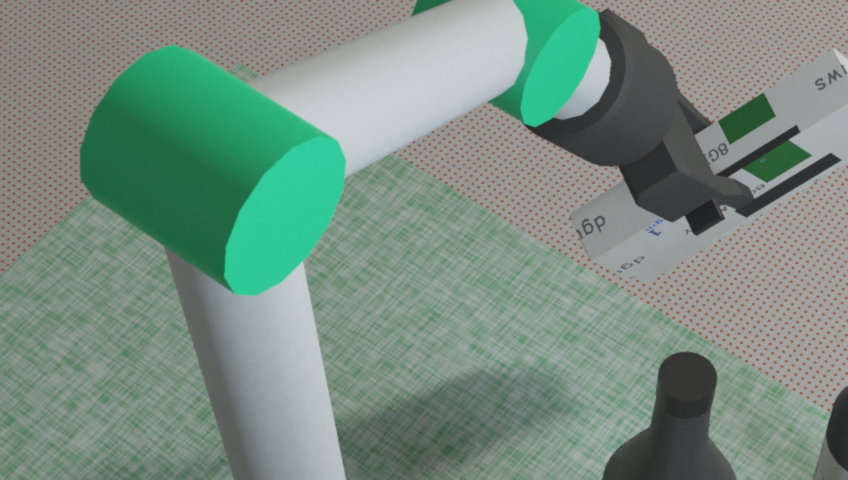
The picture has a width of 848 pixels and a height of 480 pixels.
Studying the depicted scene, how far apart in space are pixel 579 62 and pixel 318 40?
1651 mm

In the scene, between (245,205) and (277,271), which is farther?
(277,271)

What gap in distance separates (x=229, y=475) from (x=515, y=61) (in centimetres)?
49.9

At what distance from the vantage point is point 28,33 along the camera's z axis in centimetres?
259.3

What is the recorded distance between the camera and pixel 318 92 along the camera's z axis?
2.382 feet

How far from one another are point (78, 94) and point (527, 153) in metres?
0.60

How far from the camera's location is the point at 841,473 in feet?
3.81

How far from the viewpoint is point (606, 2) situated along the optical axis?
2.60 metres

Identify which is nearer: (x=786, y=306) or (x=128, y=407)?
(x=128, y=407)

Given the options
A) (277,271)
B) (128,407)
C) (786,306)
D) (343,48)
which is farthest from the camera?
(786,306)

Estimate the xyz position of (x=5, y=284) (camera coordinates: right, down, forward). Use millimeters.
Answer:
(-303, 32, 1395)

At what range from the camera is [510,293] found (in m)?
1.38

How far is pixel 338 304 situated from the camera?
137.7 cm

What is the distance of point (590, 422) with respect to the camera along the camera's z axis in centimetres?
131.3

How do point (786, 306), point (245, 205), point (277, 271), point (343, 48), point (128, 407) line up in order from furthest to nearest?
point (786, 306)
point (128, 407)
point (343, 48)
point (277, 271)
point (245, 205)

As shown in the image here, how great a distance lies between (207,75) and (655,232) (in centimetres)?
55.6

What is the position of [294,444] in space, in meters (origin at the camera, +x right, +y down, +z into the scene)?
(-0.055, 0.086, 0.813)

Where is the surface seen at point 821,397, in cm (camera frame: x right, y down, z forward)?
(45.8, 18.2, 221.8)

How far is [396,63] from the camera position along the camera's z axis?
78.6 centimetres

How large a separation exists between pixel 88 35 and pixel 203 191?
1.99 m

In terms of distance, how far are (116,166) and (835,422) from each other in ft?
1.99

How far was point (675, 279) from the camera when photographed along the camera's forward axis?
232.3 cm
